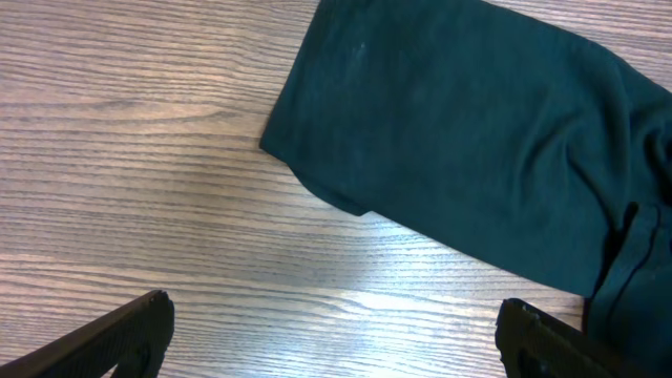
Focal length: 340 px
Query: Is point (177, 204) more distant from the camera than 37 centimetres? Format: JSON
Result: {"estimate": false}
Query: Is it the case that point (525, 210) is closer to the camera than point (129, 341)? Format: JSON
Result: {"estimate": false}
Query: How far away does point (444, 15) sit from the point where this was shot in centimeters? Format: JSON
Result: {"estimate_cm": 24.6}
Query: How far is point (27, 239) from where the picture was taken in centimeters? Format: JSON
Result: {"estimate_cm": 24.6}
Query: What's the straight distance from point (444, 15) over to point (129, 341) in centimeters? Format: JSON
Result: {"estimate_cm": 26.6}
Query: does the camera sit more than 10 centimetres from point (462, 180)
Format: JSON
Result: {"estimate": true}
Query: Would point (226, 59) be more than 49 centimetres from the camera in this shot? Format: JSON
Result: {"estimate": false}
